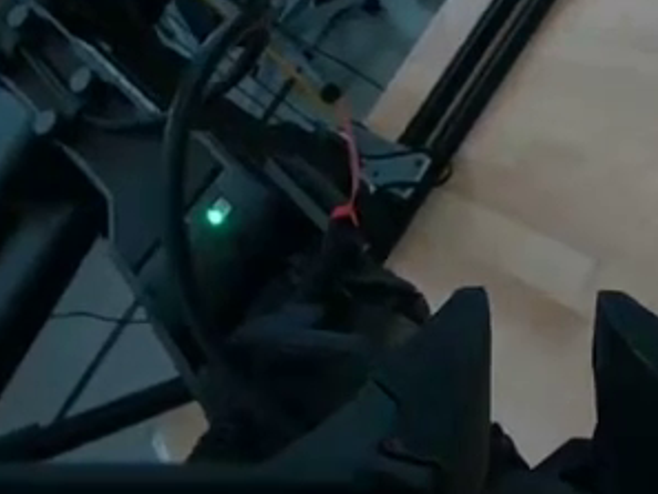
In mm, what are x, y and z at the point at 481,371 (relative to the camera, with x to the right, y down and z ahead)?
(19, 16, 90)

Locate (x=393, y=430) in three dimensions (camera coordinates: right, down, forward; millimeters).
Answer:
(6, 17, 66)

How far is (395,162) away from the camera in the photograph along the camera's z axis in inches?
29.46

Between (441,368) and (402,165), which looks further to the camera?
(402,165)

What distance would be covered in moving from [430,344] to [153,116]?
0.259m

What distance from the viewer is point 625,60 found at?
2.055 feet

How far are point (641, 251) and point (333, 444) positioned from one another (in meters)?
0.521

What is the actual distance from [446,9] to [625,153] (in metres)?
0.376

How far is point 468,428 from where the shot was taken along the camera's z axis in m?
0.080

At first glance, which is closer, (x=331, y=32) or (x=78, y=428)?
(x=78, y=428)

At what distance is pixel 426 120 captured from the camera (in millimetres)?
780

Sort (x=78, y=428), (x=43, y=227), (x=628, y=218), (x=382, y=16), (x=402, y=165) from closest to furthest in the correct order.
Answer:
(x=628, y=218), (x=78, y=428), (x=402, y=165), (x=43, y=227), (x=382, y=16)

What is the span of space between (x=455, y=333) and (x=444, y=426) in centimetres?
2.1

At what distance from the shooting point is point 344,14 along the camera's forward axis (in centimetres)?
250.0

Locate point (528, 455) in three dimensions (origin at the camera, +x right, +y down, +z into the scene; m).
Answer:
(0.148, 0.154, 0.524)

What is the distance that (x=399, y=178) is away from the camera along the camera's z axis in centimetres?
74.1

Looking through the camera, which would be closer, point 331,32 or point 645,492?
point 645,492

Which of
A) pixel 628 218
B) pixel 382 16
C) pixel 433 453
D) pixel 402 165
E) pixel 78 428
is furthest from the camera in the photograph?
pixel 382 16

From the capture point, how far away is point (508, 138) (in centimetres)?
69.7

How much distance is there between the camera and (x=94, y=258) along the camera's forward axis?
1009 millimetres

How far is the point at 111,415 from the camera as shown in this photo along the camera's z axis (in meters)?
0.661

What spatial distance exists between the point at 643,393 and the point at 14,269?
3.135 feet

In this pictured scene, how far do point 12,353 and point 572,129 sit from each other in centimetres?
68.5
